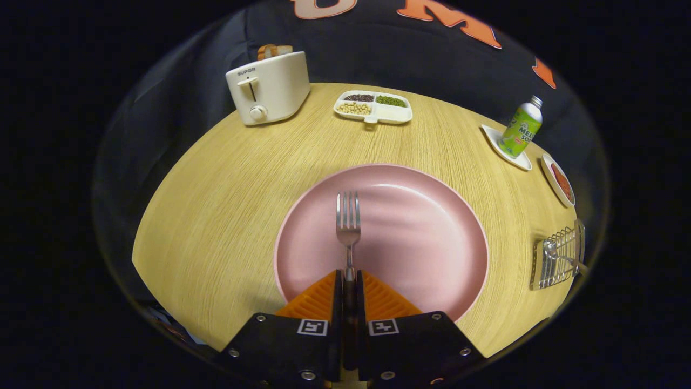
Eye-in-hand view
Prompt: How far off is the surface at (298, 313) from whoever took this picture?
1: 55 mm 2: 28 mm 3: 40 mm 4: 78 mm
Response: 4

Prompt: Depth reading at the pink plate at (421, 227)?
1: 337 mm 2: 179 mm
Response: 2

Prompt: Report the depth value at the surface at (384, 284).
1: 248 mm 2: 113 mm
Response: 2

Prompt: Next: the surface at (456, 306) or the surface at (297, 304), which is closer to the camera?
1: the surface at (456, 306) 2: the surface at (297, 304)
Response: 2

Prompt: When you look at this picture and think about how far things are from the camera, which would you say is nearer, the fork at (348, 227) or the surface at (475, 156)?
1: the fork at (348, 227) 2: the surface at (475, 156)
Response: 1

